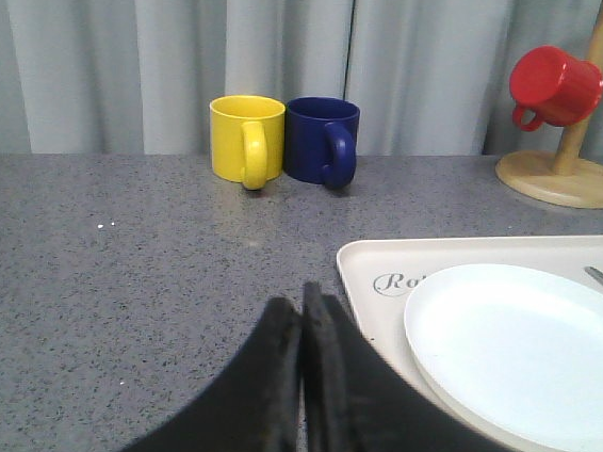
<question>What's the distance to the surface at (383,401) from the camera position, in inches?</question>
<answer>approx. 3.0 in</answer>
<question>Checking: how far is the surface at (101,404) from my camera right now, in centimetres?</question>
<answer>approx. 32.7 cm</answer>
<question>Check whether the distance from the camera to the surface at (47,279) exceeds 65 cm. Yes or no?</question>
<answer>no</answer>
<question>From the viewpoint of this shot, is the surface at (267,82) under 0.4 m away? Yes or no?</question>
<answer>no</answer>
